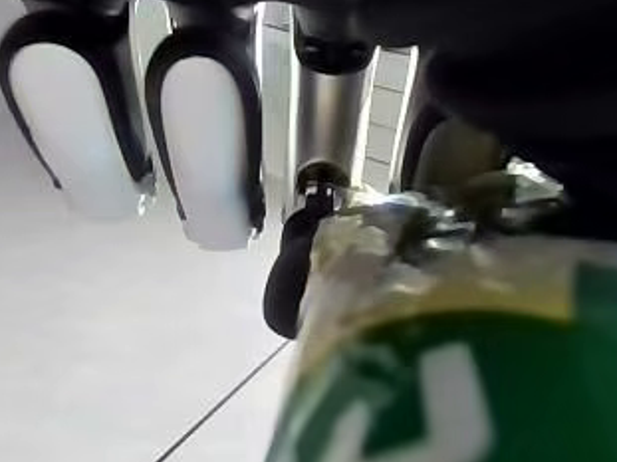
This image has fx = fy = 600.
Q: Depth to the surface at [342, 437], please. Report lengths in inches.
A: 2.7
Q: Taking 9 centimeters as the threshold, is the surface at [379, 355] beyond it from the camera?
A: No.
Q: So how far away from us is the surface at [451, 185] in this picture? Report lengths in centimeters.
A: 10.7
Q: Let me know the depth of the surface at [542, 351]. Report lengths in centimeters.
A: 6.7
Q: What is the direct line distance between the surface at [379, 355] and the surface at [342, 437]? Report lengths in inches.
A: 0.4
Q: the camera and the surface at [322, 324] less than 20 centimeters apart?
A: Yes.
